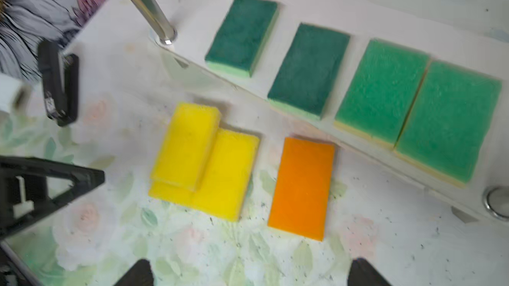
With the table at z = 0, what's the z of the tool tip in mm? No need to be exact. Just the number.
259
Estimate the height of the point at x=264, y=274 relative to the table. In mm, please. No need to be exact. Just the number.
0
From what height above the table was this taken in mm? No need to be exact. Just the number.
364
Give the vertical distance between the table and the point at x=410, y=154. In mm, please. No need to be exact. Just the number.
83
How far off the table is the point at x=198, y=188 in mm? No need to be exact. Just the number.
24
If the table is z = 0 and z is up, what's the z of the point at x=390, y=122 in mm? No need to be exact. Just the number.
86
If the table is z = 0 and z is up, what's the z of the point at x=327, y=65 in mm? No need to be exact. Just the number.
86
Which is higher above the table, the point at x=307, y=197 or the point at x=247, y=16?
point at x=247, y=16
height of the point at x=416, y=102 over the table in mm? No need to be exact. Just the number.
87
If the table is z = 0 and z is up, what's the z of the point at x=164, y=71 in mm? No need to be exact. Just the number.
0
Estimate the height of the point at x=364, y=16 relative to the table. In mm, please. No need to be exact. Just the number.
65
